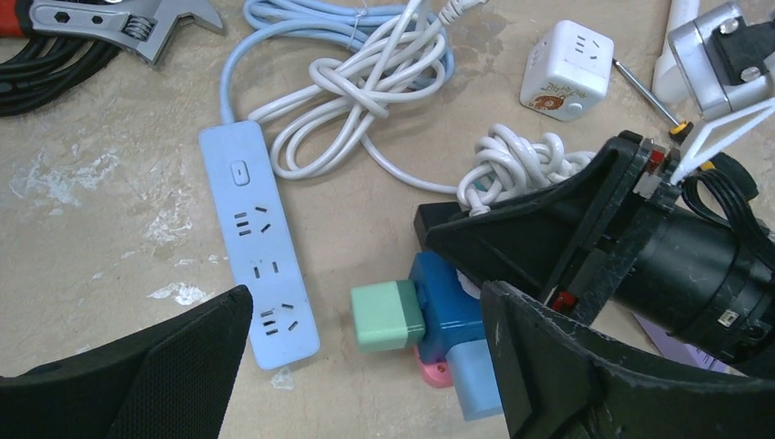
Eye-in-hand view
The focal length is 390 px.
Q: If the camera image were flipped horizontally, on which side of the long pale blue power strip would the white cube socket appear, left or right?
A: left
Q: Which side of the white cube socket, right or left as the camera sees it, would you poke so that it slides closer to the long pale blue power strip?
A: right
